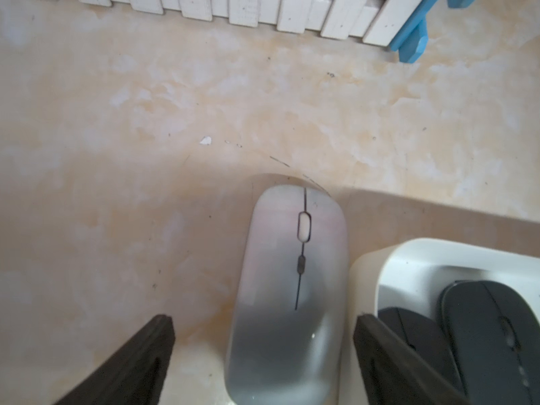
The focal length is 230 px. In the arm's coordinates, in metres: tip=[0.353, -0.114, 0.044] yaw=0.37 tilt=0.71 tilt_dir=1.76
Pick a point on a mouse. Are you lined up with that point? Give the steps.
Mouse: at (281, 363)
Going straight down, the gripper lands at: (255, 318)
Gap right in the picture ≈ 0.013 m
Gap up in the picture ≈ -0.020 m
Picture right, in the arm's axes = (cos(yaw), sin(yaw)) = (cos(0.37), sin(0.37)) = (0.932, 0.362)
Picture up, in the arm's axes = (-sin(yaw), cos(yaw)) = (-0.362, 0.932)
Move = gap right * picture right + gap up * picture up = 0.013 * (0.932, 0.362) + (-0.020) * (-0.362, 0.932) = (0.019, -0.014) m
New position = tip + move = (0.353, -0.114) + (0.019, -0.014) = (0.372, -0.128) m
Distance to move = sqrt(0.019^2 + (-0.014)^2) = 0.024 m
Lined up (within 0.02 m)? 0.024 >= 0.02, so no
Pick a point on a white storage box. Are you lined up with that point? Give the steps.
White storage box: at (403, 274)
Going straight down, the gripper lands at: (255, 318)
Gap right in the picture ≈ 0.095 m
Gap up in the picture ≈ 0.017 m
Picture right, in the arm's axes = (cos(yaw), sin(yaw)) = (cos(0.37), sin(0.37)) = (0.932, 0.362)
Picture up, in the arm's axes = (-sin(yaw), cos(yaw)) = (-0.362, 0.932)
Move = gap right * picture right + gap up * picture up = 0.095 * (0.932, 0.362) + 0.017 * (-0.362, 0.932) = (0.082, 0.050) m
New position = tip + move = (0.353, -0.114) + (0.082, 0.050) = (0.435, -0.064) m
Distance to move = sqrt(0.082^2 + 0.050^2) = 0.096 m
Lined up (within 0.02 m)? 0.096 >= 0.02, so no
